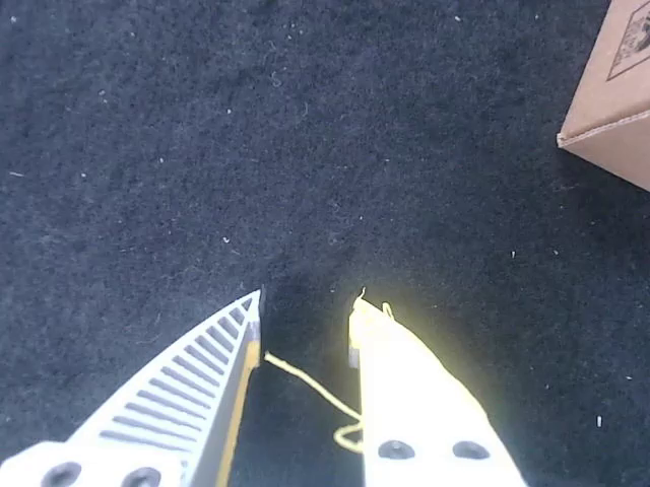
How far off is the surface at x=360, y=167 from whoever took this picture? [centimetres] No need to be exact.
14
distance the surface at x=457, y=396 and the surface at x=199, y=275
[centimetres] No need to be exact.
8
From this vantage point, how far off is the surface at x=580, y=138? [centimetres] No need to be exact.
14
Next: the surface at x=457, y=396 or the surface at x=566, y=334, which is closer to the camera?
surface at x=457, y=396
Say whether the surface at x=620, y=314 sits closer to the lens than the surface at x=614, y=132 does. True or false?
false
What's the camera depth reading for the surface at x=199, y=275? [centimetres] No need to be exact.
14
